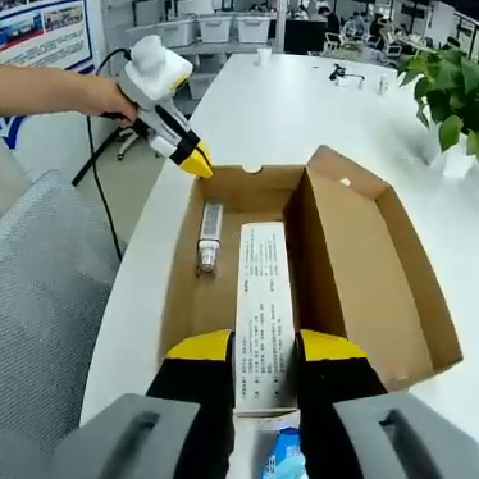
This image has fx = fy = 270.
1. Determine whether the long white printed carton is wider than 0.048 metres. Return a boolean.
false
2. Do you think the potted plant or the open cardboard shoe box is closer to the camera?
the open cardboard shoe box
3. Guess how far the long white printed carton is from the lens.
about 0.122 metres
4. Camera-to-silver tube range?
about 0.351 metres
